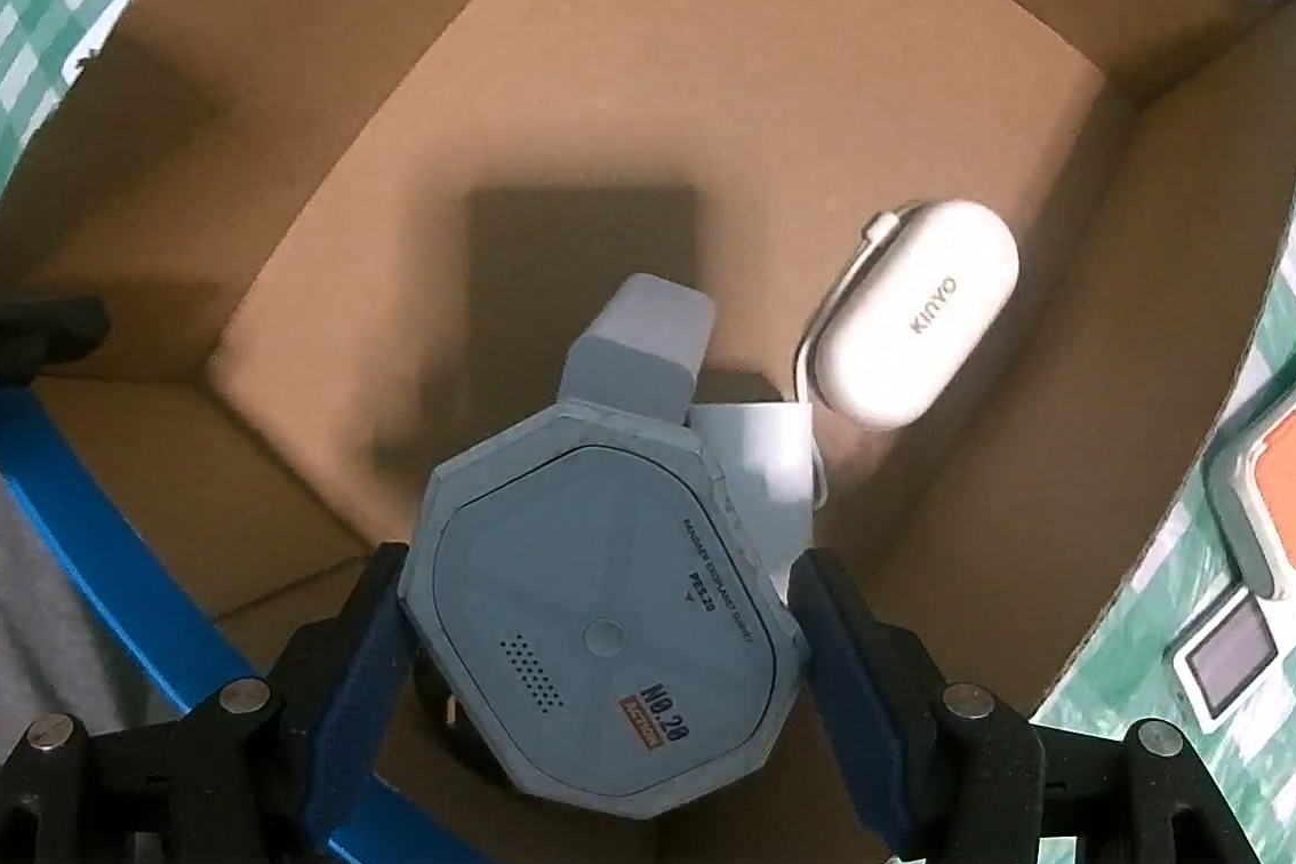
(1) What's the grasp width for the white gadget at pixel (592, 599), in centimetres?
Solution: Around 5.3 centimeters, I'd say.
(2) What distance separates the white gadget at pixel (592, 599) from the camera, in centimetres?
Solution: I'd estimate 10.1 centimeters.
